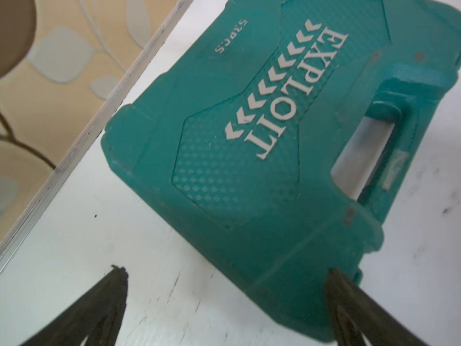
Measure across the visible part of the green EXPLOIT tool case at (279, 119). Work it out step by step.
Real span ≈ 18.2 cm
Edge pixels: (175, 64), (400, 183)
Apparent span = sqrt((400 - 175)^2 + (183 - 64)^2) = 255 px
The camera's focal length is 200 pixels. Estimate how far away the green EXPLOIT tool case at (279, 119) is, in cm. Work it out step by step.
Depth = focal length * real span / apparent span = 200 * 18.2 / 255 = 14.3 cm
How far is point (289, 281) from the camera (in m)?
0.103
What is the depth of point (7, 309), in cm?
16.9
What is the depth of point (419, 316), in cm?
13.3
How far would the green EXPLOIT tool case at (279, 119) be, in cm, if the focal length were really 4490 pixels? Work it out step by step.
Depth = focal length * real span / apparent span = 4490 * 18.2 / 255 = 320.5 cm
